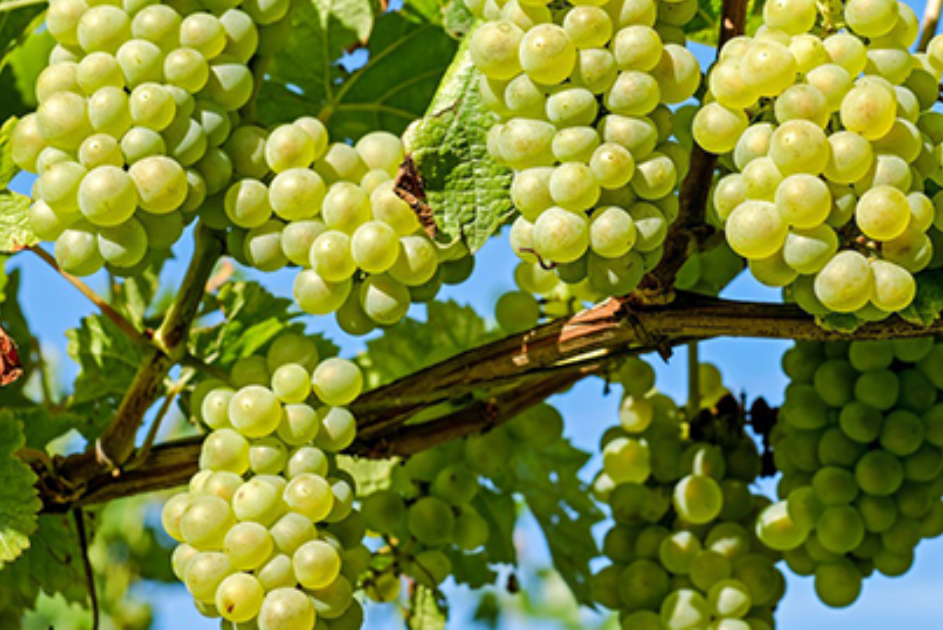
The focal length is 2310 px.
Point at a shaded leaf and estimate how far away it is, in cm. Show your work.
Location: (462, 158)
Endpoints: (457, 52), (473, 249)
Apparent size = sqrt((473 - 457)^2 + (249 - 52)^2) = 198 px
True size ≈ 7.4 cm
Distance = focal length * true size / apparent size = 2310 * 7.4 / 198 = 86.3 cm
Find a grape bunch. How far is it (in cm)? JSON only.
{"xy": [597, 3], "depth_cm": 82.1}
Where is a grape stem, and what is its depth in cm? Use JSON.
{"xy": [562, 368], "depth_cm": 91.9}
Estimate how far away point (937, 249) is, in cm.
83.2
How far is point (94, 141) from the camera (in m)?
0.87
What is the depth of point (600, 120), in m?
0.82
